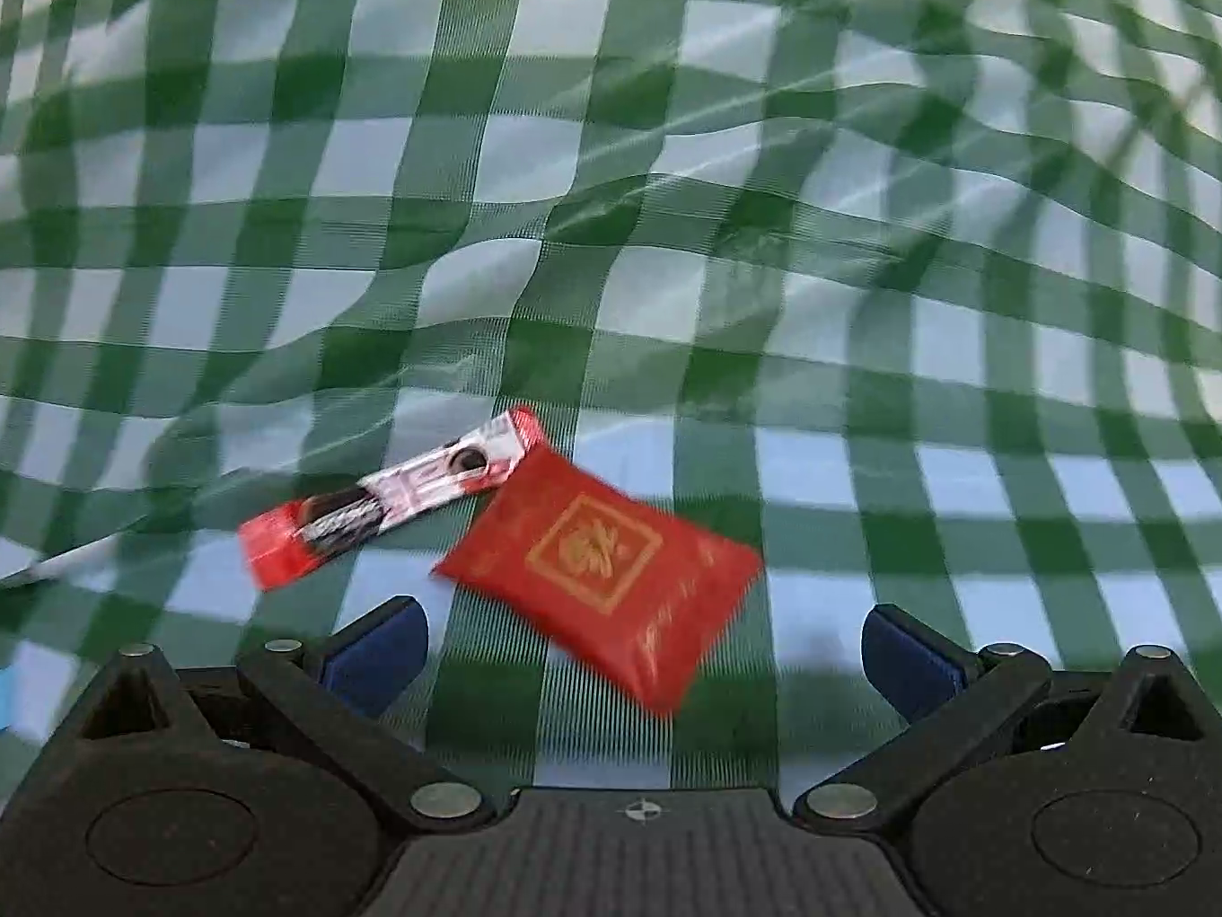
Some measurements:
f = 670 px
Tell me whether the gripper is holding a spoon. No, the gripper is not holding a spoon.
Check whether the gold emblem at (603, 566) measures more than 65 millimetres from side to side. no
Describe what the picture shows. A black gripper with open blue-padded fingers is in front of a red packet with a gold design and a narrow red-and-white wrapper on a green and white checkered cloth.
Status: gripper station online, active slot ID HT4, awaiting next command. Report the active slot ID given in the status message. HT4
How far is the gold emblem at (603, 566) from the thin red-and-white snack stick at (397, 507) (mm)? 64
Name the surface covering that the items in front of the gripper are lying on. a green and white checkered cloth
